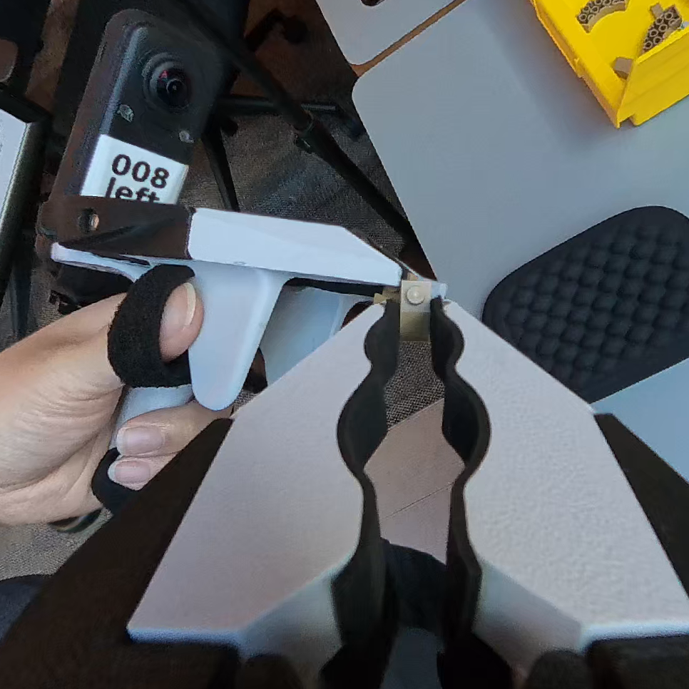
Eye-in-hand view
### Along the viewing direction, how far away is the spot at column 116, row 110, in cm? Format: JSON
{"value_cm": 24.4}

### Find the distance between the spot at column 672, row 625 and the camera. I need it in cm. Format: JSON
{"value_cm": 5.9}

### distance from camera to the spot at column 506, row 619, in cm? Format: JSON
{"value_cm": 6.7}

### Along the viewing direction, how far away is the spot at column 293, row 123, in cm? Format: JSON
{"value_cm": 75.3}

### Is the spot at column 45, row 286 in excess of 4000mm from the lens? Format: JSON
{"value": false}

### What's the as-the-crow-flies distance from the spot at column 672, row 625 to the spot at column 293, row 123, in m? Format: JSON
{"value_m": 0.768}

